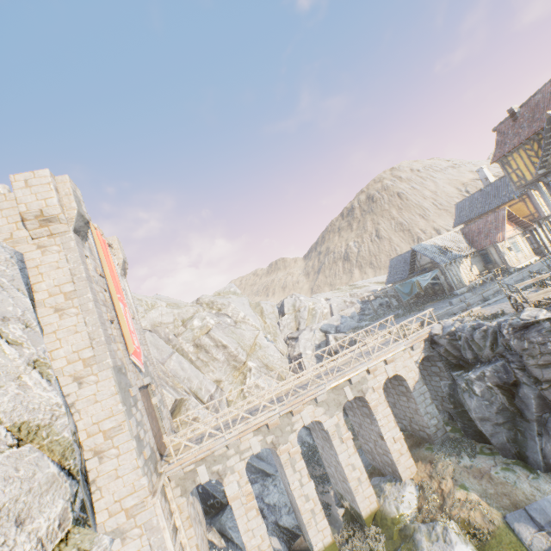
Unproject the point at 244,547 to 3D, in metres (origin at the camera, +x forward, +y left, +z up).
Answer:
(15.01, 1.71, -14.84)

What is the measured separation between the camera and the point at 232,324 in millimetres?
34469

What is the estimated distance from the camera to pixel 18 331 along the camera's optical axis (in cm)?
595

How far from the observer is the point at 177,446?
52.4 feet

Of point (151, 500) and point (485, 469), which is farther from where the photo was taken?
point (485, 469)

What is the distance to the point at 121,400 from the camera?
11.5 meters

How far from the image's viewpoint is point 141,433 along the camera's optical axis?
40.4 ft

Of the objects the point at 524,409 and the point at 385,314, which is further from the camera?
the point at 385,314

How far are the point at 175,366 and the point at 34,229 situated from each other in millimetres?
16709

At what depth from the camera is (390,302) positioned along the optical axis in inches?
1494

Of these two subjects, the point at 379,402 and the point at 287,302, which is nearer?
the point at 379,402

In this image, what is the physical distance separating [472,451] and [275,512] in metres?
12.4

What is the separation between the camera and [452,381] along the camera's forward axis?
1792 cm

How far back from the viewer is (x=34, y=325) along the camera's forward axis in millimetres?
6352

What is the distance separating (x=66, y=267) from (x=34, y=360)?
8.03 meters

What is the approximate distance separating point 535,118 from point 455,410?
2195 cm

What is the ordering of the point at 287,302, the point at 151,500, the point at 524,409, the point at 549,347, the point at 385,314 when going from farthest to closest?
1. the point at 287,302
2. the point at 385,314
3. the point at 524,409
4. the point at 549,347
5. the point at 151,500

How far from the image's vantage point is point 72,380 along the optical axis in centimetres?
1123

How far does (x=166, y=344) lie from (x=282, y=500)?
1606 centimetres

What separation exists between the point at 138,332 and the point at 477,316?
21.6 metres

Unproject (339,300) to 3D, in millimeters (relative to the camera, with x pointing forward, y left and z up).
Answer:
(43438, -10113, -4004)

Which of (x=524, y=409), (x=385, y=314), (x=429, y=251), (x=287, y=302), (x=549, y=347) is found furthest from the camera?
(x=287, y=302)

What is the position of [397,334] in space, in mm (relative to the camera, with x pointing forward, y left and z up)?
(21203, -9376, -4539)
